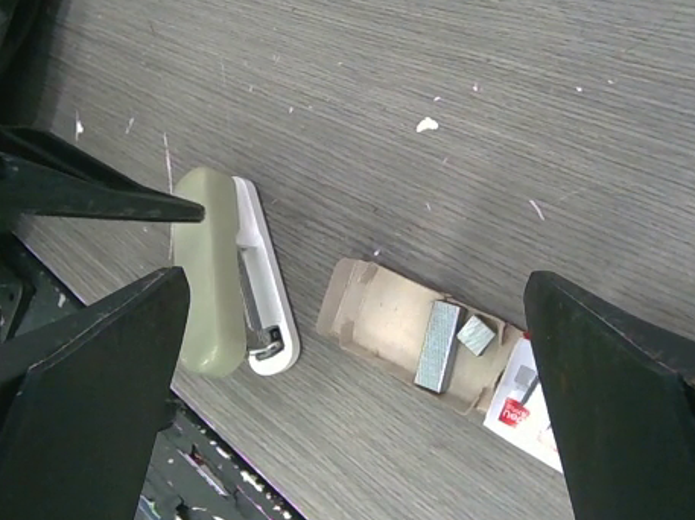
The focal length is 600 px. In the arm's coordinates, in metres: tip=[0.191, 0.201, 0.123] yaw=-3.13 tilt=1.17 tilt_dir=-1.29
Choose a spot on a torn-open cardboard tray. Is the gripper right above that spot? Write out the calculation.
Torn-open cardboard tray: pixel (376, 310)
Where the gripper would land: (507, 306)
Error right in the image ≈ -0.061 m
Error up in the image ≈ 0.001 m
Image right, in the arm's axes = (cos(yaw), sin(yaw)) = (cos(-3.13), sin(-3.13)) = (-1.000, -0.012)
Image up, in the arm's axes = (-sin(yaw), cos(yaw)) = (0.012, -1.000)
Move = error right * image right + error up * image up = -0.061 * (-1.000, -0.012) + 0.001 * (0.012, -1.000) = (0.061, 0.000) m
Target = tip + move = (0.191, 0.201) + (0.061, 0.000) = (0.252, 0.201) m
Distance to move = sqrt(0.061^2 + 0.000^2) = 0.061 m
Lined up (within 0.02 m)? 0.061 >= 0.02, so no
